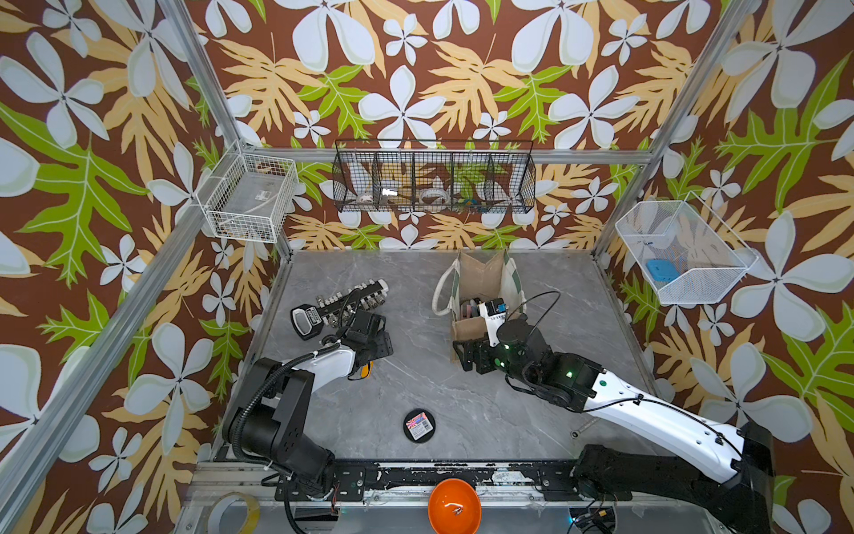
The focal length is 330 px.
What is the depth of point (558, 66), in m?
0.78
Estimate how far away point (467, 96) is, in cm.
82.5
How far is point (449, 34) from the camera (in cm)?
73.2
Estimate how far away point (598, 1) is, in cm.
69.3
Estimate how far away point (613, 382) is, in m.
0.50
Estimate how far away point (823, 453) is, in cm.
54.2
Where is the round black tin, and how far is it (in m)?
(419, 425), 0.820 m
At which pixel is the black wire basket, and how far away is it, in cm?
(389, 175), 99.8 cm
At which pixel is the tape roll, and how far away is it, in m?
(250, 526), 0.670 m
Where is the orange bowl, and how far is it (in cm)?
(454, 506), 71.9 cm
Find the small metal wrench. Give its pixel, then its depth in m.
(574, 434), 0.822 m
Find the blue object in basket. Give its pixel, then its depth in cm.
(662, 270), 82.3 cm
